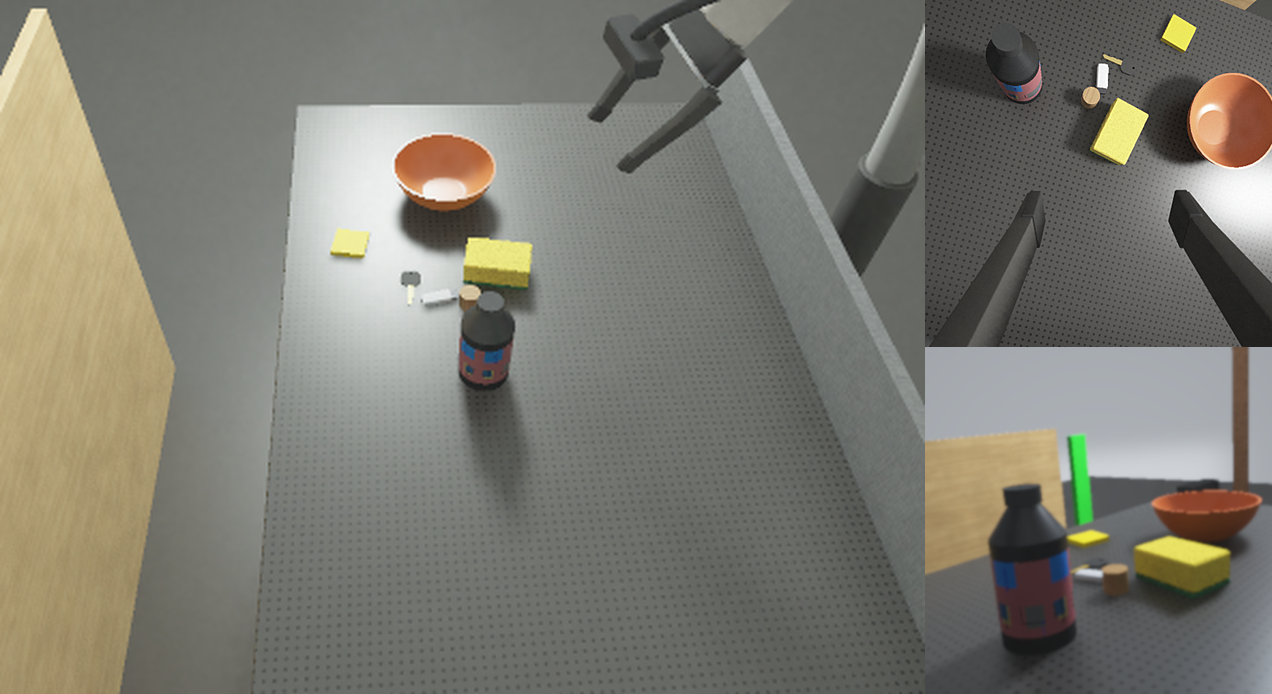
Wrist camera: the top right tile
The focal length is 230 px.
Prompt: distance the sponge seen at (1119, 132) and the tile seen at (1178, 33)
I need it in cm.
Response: 21.0

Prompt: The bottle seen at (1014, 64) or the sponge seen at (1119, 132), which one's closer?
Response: bottle

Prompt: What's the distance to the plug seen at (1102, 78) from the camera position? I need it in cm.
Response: 37.9

